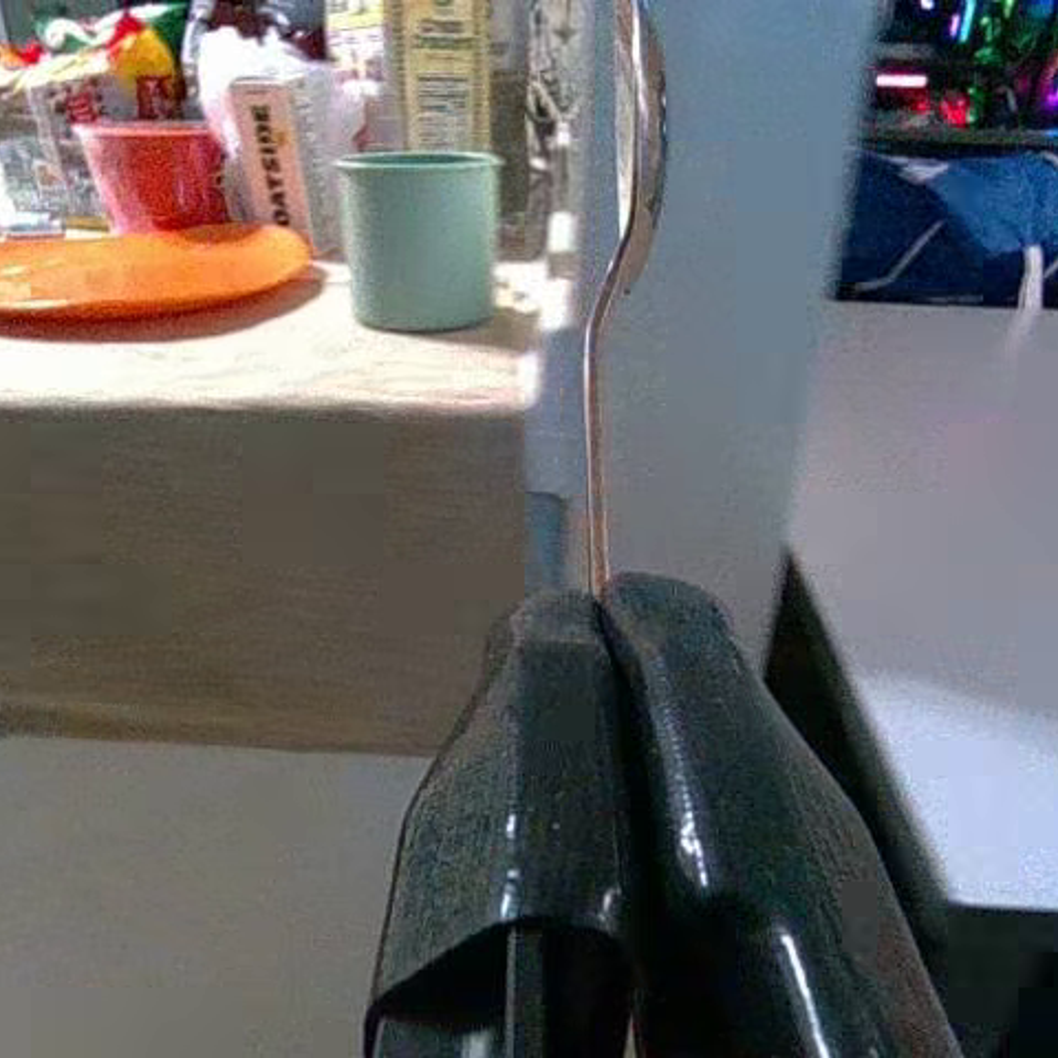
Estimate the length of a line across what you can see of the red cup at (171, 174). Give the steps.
Physical size ~ 8.8 cm
Edges: (96, 179), (221, 172)
Apparent size = sqrt((221 - 96)**2 + (179 - 172)**2) = 125 px
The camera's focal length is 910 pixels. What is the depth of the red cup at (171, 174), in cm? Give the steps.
Depth = focal length * physical size / apparent size = 910 * 8.8 / 125 = 64.1 cm
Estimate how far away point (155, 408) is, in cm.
34.1
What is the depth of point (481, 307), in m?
0.44
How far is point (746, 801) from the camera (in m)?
0.06
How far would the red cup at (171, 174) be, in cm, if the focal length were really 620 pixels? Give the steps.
Depth = focal length * physical size / apparent size = 620 * 8.8 / 125 = 43.6 cm
